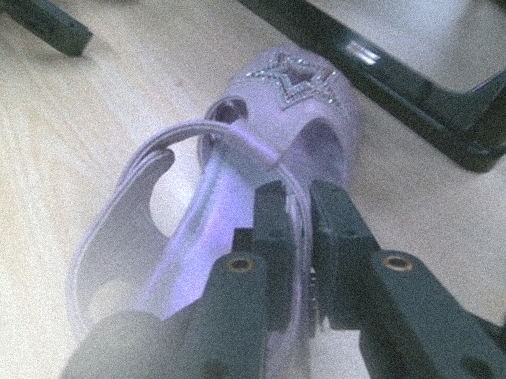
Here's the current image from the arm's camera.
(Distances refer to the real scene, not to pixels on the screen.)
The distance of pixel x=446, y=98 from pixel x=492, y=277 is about 0.10 metres.
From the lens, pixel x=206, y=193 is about 0.12 metres away.
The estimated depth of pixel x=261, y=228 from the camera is 0.08 metres.
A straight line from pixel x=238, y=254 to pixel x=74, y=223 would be 0.11 metres long.
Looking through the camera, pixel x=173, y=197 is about 0.16 metres away.
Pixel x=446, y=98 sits 0.18 metres from the camera.
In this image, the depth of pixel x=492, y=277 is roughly 0.14 metres.
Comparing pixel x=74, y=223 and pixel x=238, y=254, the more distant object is pixel x=74, y=223.
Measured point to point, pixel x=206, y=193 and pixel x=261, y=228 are 0.05 metres apart.
